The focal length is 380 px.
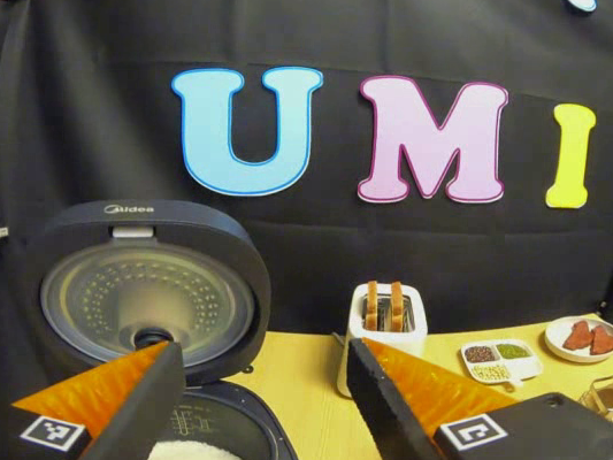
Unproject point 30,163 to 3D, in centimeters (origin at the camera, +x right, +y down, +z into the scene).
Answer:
(-68.7, -16.4, 71.8)

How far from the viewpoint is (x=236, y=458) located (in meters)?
0.371

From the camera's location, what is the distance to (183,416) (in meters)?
0.379

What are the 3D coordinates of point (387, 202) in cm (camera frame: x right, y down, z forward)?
(17.7, -6.4, 79.3)

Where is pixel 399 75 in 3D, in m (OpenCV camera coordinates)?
(0.214, -0.377, 0.726)

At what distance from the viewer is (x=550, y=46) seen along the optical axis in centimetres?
65.0

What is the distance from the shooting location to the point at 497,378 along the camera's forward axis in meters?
0.570

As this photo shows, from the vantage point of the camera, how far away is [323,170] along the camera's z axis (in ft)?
2.536

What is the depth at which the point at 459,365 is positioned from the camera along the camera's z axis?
0.654 meters

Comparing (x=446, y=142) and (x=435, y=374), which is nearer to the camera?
(x=435, y=374)

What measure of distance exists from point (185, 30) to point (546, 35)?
893 millimetres

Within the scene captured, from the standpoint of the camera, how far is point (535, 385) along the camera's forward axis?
53.2 cm

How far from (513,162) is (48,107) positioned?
113.3 centimetres

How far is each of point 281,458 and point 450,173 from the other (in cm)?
70.8

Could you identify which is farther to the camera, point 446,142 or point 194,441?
point 446,142

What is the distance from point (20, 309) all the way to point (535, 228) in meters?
1.331

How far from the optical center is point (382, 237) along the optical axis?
80.6cm

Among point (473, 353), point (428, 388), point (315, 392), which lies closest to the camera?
point (428, 388)

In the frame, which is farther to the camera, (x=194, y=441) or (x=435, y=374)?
(x=194, y=441)

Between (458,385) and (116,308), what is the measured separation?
323 mm

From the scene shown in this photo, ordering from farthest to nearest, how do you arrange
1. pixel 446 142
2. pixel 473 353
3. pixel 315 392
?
pixel 446 142, pixel 473 353, pixel 315 392

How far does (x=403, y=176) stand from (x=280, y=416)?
592 millimetres

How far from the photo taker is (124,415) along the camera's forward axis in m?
0.086
